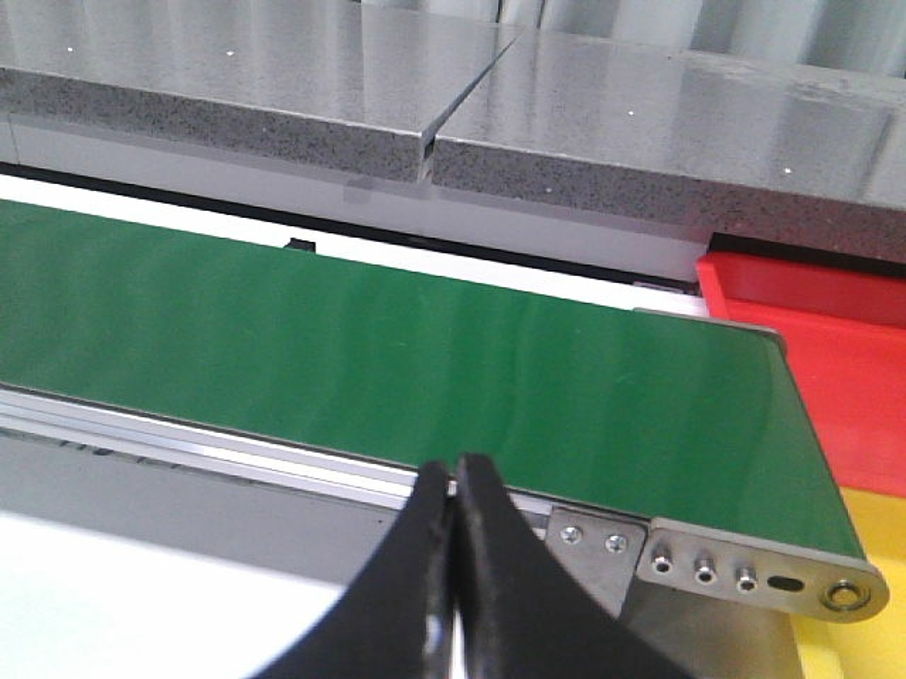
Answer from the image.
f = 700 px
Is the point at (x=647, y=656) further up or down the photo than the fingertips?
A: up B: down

B

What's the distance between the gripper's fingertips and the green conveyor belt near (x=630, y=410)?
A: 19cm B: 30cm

A

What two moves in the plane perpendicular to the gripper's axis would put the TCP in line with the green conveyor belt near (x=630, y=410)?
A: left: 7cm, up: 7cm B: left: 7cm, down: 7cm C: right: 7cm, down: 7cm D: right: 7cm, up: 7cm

C

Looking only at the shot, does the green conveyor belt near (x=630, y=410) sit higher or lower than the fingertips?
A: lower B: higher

B

